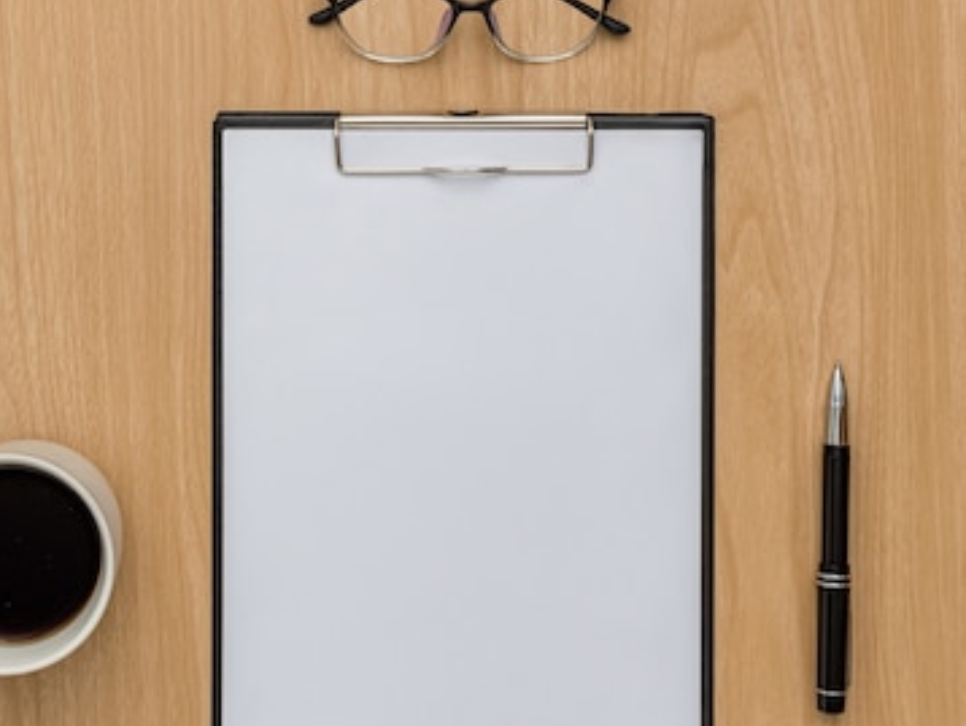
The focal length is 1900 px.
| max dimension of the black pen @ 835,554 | 15.0 centimetres |
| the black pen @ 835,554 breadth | 1.0 centimetres |
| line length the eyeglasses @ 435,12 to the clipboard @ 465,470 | 20.0 centimetres |
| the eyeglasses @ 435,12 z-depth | 83.0 centimetres |
